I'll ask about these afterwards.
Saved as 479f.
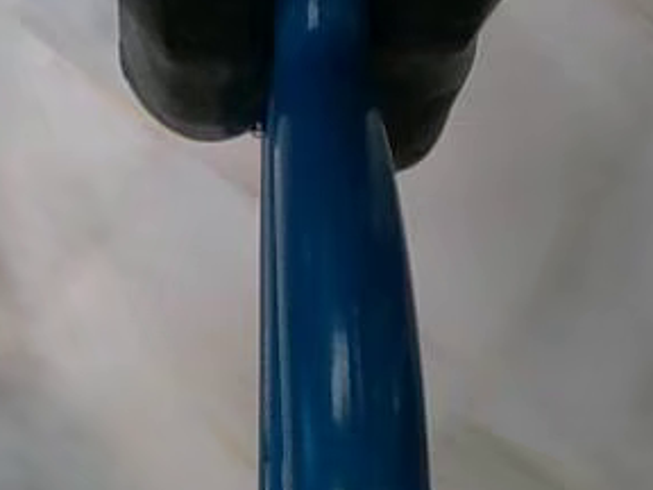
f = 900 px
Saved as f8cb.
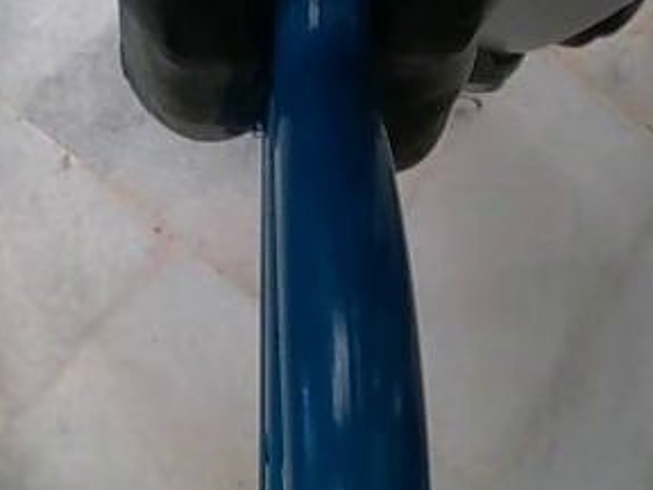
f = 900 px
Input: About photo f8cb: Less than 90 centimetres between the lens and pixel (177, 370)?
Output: yes
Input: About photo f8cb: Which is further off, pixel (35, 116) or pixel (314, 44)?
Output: pixel (35, 116)
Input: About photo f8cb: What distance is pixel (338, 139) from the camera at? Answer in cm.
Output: 6.8
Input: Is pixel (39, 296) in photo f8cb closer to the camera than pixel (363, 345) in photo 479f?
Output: no
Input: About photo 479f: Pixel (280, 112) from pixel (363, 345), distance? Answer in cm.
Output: 1.8
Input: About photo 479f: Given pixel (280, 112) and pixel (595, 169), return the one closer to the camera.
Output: pixel (280, 112)
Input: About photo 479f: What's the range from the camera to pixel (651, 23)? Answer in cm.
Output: 52.0
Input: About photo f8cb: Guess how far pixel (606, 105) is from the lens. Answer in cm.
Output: 54.1
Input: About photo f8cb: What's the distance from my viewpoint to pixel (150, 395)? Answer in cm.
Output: 54.6
